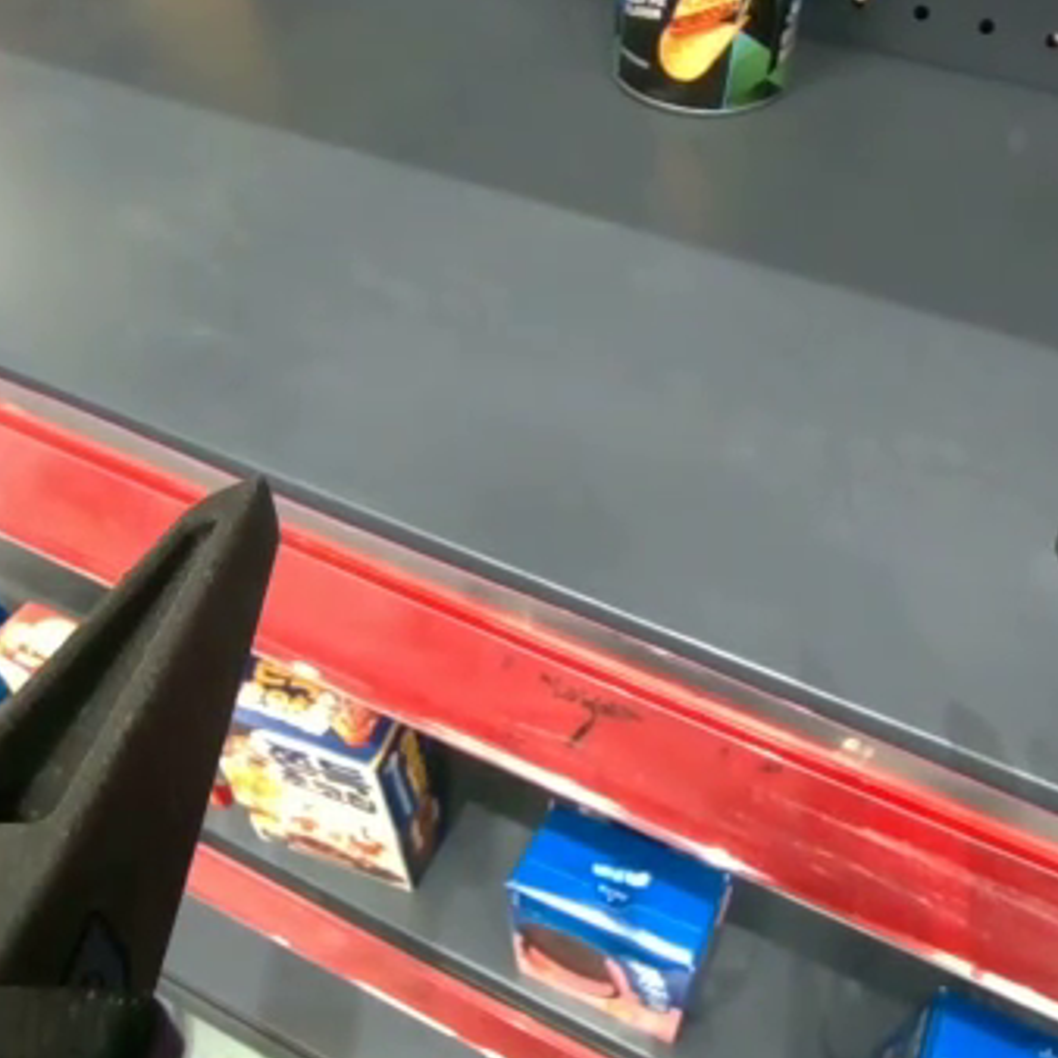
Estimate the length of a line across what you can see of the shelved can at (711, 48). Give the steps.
Physical size: about 6.6 cm
Endpoints: (618, 48), (790, 48)
Apparent size = 790 - 618 = 172 px
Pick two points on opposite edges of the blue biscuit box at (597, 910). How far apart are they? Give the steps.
Physical size: about 9.1 cm
Endpoints: (515, 871), (703, 962)
Apparent size = sqrt((703 - 515)^2 + (962 - 871)^2) = 209 px
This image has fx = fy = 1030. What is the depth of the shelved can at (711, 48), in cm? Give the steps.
Distance = focal length * physical size / apparent size = 1030 * 6.6 / 172 = 39.5 cm
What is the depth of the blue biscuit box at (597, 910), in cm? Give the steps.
Distance = focal length * physical size / apparent size = 1030 * 9.1 / 209 = 44.8 cm
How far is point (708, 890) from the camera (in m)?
0.459
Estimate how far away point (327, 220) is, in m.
0.343
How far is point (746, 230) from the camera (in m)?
0.352
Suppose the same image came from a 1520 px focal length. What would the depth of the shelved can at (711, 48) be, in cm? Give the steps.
Distance = focal length * physical size / apparent size = 1520 * 6.6 / 172 = 58.3 cm
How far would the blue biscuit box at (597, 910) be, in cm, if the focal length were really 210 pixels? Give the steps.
Distance = focal length * physical size / apparent size = 210 * 9.1 / 209 = 9.1 cm
